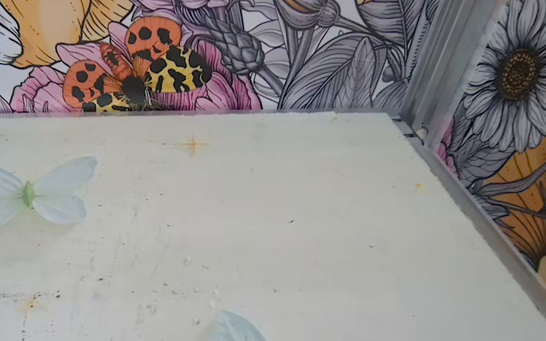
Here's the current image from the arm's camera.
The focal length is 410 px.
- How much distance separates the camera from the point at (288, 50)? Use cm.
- 45.4 cm
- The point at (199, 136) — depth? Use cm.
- 36.8 cm
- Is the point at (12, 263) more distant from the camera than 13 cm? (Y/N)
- Y
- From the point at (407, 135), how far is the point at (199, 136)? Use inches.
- 7.7 in
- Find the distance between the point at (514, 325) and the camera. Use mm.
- 263 mm
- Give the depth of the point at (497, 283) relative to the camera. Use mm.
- 288 mm
